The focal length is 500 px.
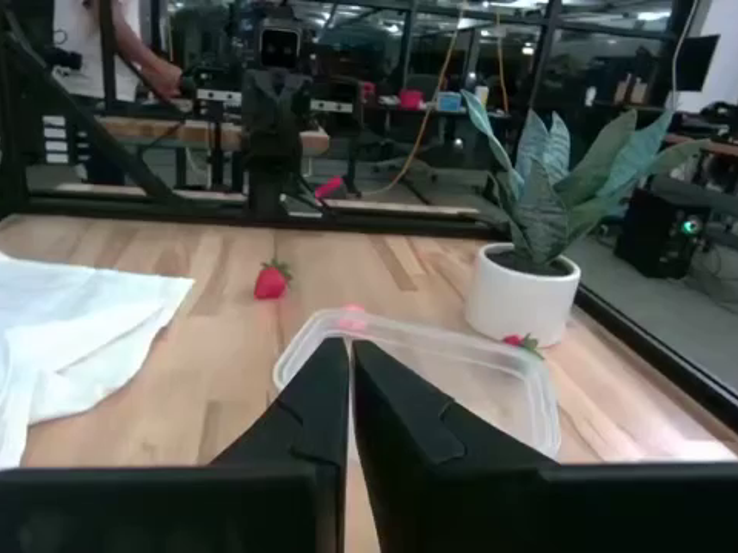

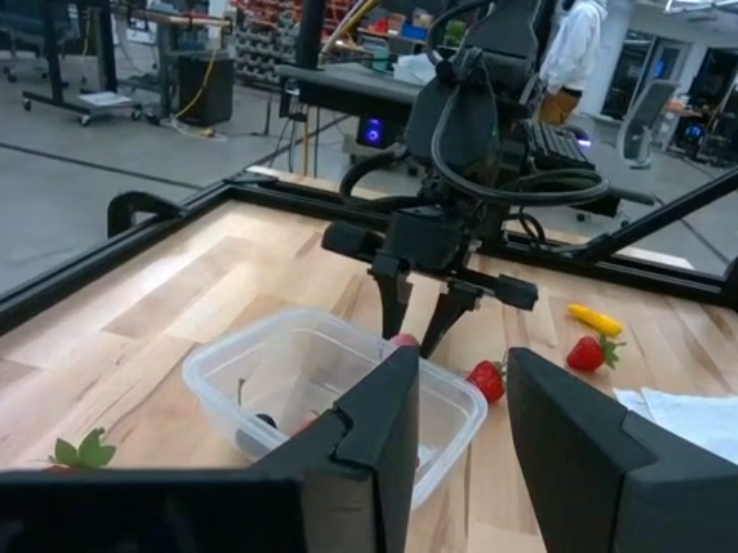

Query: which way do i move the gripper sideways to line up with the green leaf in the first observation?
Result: right
